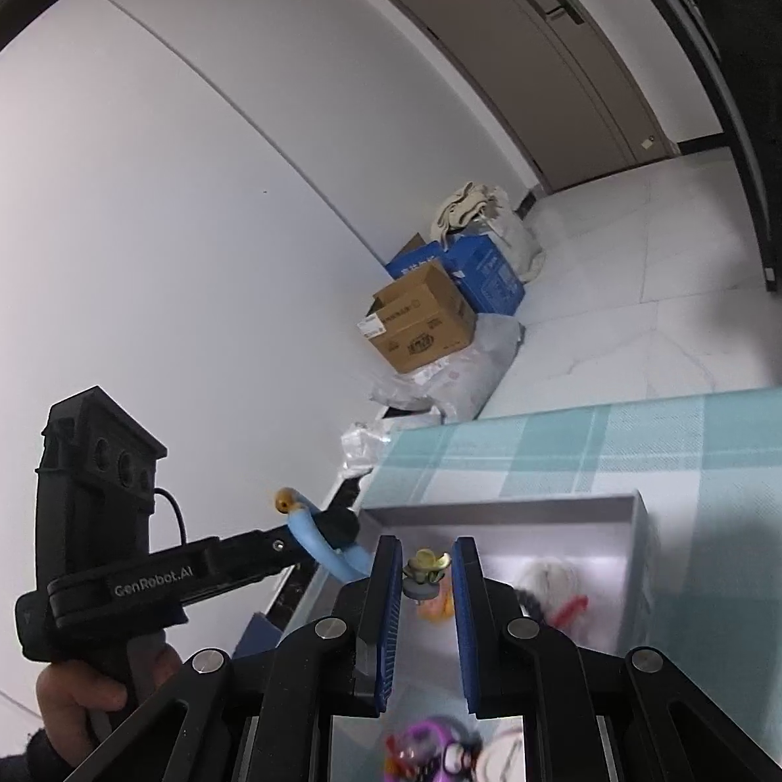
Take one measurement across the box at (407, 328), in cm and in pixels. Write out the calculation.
True size ≈ 29.3 cm
Opposite edges: (377, 349), (460, 293)
Apparent size = sqrt((460 - 377)^2 + (349 - 293)^2) = 100 px
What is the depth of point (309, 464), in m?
1.11
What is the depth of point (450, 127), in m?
1.59
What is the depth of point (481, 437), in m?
0.34
